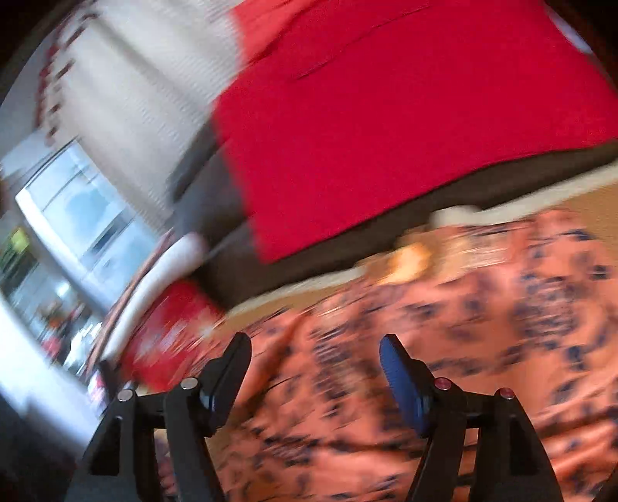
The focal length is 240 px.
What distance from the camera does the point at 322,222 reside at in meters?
0.432

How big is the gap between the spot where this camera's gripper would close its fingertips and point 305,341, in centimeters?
18.5

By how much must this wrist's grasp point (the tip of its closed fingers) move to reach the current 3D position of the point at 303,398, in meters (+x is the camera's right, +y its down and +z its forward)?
(-0.010, 0.108, 0.112)

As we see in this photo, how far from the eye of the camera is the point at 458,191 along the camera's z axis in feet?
0.977

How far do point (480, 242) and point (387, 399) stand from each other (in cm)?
18.3

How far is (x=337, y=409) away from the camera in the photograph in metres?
0.207

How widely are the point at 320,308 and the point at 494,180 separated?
1.081 ft

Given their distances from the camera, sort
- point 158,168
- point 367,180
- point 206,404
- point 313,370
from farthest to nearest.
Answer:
1. point 158,168
2. point 367,180
3. point 313,370
4. point 206,404

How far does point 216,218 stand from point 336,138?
0.428 m

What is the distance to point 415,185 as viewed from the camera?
1.079 ft

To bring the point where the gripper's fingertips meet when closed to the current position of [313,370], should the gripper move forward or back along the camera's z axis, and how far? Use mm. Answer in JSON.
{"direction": "forward", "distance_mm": 136}

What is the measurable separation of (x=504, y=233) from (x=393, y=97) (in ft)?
0.899

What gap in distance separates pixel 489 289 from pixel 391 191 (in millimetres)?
235

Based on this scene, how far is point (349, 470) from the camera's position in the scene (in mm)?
140

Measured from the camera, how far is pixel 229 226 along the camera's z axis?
0.623 meters

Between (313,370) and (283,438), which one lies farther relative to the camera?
(313,370)

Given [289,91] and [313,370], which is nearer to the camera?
[313,370]

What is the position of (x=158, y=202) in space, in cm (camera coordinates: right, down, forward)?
(-82.2, -36.8, 104.9)

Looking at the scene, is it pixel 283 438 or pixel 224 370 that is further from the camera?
pixel 283 438

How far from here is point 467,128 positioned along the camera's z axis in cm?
25.0

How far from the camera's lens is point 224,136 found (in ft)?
1.644

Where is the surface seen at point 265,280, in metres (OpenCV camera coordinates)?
(-0.112, 0.023, 0.562)

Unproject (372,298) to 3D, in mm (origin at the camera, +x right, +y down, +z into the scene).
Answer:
(72, 33, 278)

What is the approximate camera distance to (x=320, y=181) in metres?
0.410

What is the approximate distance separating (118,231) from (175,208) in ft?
1.839

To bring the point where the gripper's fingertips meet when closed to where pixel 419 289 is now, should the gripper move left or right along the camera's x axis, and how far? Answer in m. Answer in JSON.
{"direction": "right", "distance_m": 0.110}

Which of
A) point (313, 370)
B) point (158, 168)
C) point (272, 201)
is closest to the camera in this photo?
point (313, 370)
